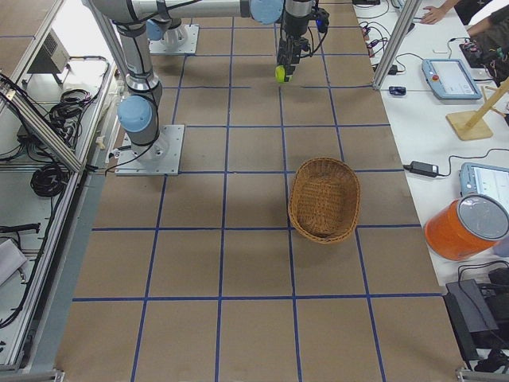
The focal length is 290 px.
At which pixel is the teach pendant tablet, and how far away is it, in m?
(448, 79), 1.525 m
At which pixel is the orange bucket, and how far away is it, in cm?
(467, 226), 92.3 cm
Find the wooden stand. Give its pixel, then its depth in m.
(467, 126), 1.374 m
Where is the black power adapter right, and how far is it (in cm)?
(417, 167), 125.6 cm
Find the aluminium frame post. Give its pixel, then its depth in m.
(406, 20), 1.108 m
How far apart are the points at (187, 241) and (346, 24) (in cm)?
150.9
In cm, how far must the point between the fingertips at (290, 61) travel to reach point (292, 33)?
12.7
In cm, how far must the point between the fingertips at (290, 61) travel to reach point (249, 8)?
33.8
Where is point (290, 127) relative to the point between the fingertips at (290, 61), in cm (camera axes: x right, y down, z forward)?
3.7, 16.7, 29.3
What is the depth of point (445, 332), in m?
0.89
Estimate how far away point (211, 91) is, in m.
1.40
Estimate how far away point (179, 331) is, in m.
0.90
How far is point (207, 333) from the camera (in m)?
0.90
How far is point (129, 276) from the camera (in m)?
0.98
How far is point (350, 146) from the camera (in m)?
1.24
